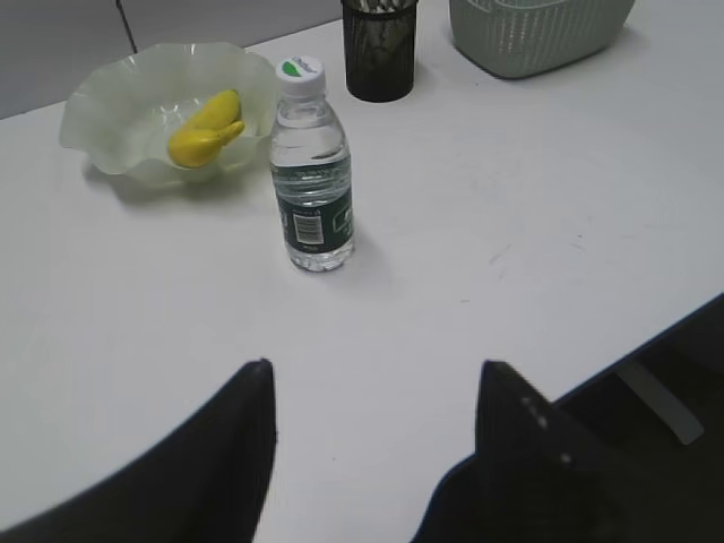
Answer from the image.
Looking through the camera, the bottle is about 39 centimeters away.
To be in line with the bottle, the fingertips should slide 4 centimeters left.
